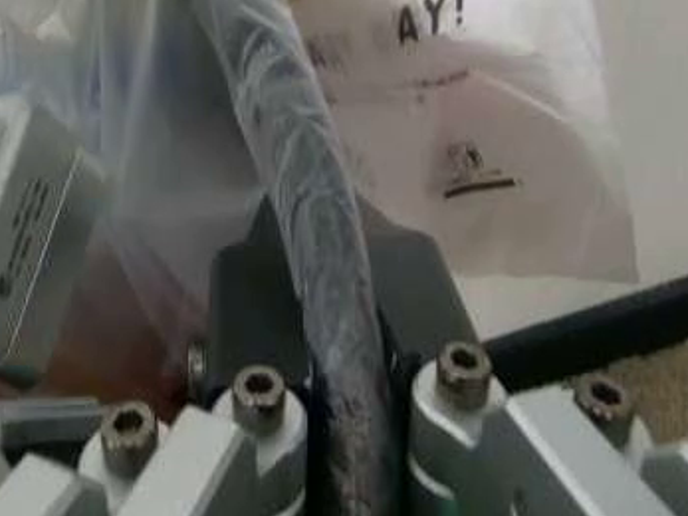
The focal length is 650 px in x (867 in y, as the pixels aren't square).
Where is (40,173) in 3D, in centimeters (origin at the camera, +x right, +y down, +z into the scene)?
(-6.1, -1.3, 12.1)

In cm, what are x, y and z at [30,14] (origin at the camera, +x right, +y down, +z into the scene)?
(-6.9, -4.1, 13.2)

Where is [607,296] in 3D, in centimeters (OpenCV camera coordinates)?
(20.7, 2.2, 55.5)

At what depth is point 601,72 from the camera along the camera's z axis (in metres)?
0.29

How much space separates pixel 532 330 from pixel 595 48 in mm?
301

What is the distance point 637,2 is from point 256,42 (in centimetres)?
40.1

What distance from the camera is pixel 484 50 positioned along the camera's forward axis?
30.7 centimetres

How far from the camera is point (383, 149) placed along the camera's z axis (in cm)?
38.3

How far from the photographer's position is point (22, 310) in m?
0.12

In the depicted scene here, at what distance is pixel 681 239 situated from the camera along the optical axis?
53.1 centimetres

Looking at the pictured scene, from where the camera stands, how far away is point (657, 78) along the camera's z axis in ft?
1.53

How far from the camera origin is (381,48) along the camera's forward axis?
0.33m

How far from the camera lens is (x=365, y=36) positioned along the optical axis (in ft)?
1.10

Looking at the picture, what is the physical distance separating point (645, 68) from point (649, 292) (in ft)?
0.51

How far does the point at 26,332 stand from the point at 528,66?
0.798 ft

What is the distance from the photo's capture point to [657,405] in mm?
553

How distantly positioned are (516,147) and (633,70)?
18.5cm
